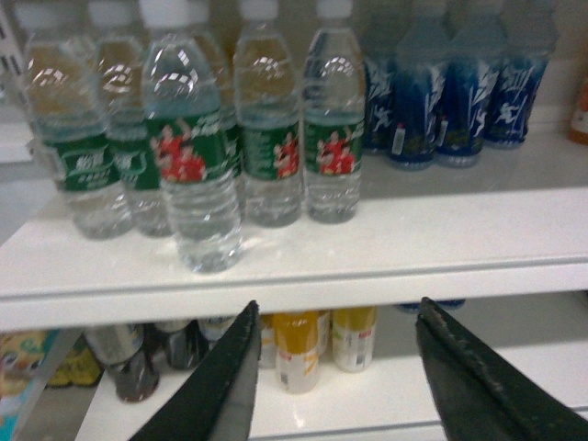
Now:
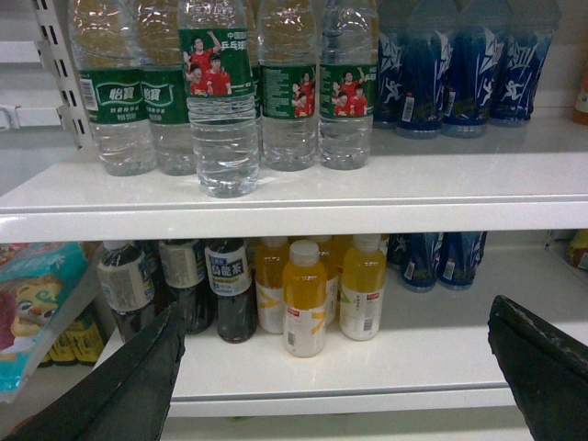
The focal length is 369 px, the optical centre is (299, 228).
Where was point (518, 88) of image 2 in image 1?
[513, 111]
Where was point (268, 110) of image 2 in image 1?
[249, 171]
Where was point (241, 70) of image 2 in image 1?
[215, 153]
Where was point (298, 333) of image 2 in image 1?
[290, 374]
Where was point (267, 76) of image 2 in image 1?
[247, 138]
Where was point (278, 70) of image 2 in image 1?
[258, 132]
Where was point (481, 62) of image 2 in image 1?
[475, 94]
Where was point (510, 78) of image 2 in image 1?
[504, 100]
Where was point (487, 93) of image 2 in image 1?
[480, 123]
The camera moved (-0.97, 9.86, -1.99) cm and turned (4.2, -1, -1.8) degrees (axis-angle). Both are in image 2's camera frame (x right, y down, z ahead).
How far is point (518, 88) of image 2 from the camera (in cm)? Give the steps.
In image 1: (513, 111)
Lens distortion: small
With the camera's turn undone = (513, 111) rotated by (-4.2, 1, 1.8) degrees = (521, 146)
Disparity in y = 146 - 88 = 58 px
Pixels from centre = 146 - 228 = -82 px
Depth = (focal length * move down - pixels from centre * move ahead) / disparity = (369 * 9.86 - (-82) * (-1.99)) / 58 = (3638.34 - 163.18) / 58 = 3475.16 / 58 = 59.9 cm
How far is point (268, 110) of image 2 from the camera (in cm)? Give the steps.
In image 1: (249, 171)
Lens distortion: small
With the camera's turn undone = (249, 171) rotated by (-4.2, 1, 1.8) degrees = (257, 197)
Disparity in y = 197 - 110 = 87 px
Pixels from centre = 197 - 228 = -31 px
Depth = (focal length * move down - pixels from centre * move ahead) / disparity = (369 * 9.86 - (-31) * (-1.99)) / 87 = (3638.34 - 61.69) / 87 = 3576.65 / 87 = 41.1 cm
